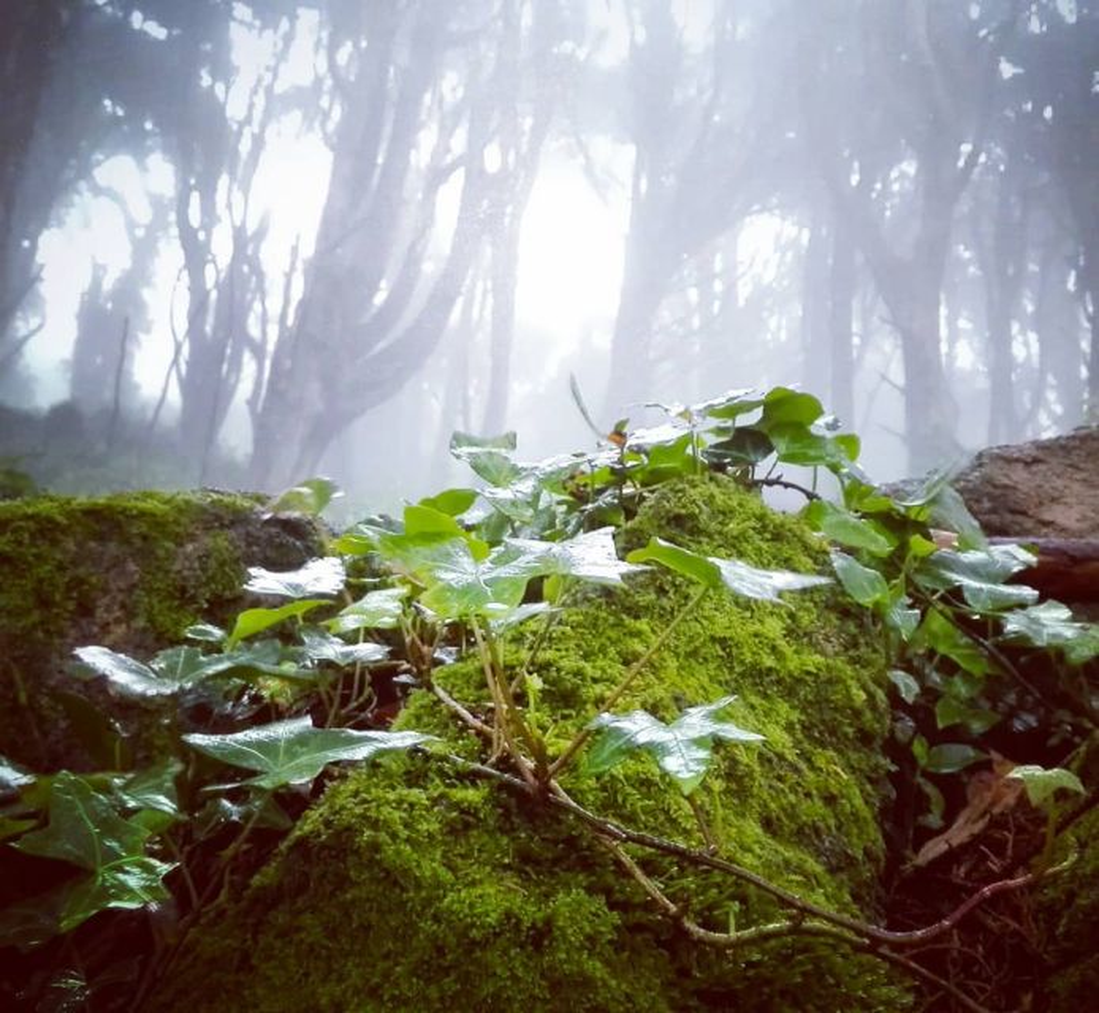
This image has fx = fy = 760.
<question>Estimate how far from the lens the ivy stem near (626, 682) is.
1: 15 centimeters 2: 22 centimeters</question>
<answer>2</answer>
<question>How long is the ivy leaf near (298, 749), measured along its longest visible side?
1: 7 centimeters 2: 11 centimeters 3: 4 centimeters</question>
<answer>1</answer>
